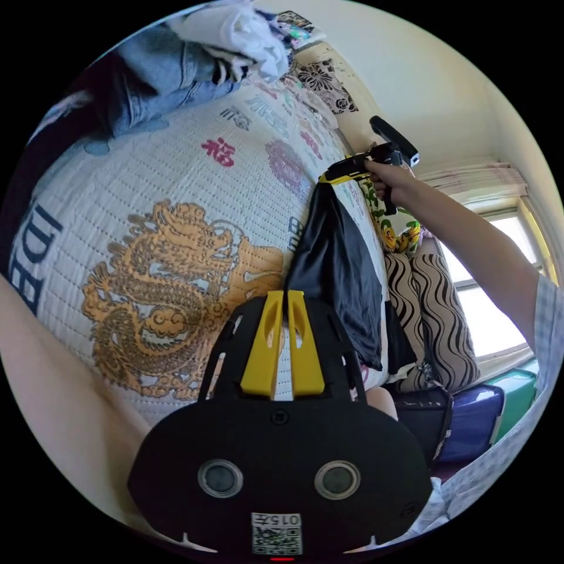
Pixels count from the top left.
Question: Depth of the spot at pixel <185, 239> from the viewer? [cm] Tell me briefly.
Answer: Looking through the camera, the spot at pixel <185, 239> is about 11.2cm away.

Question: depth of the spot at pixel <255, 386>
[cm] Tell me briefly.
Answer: The estimated depth of the spot at pixel <255, 386> from the camera is 6.1cm.

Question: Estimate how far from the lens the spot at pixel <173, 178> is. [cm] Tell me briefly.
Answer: The z-distance from the camera to the spot at pixel <173, 178> is 10.2cm.

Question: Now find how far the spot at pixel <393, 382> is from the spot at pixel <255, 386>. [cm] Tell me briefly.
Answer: The Euclidean distance from the spot at pixel <255, 386> to the spot at pixel <393, 382> measures 107.4cm.

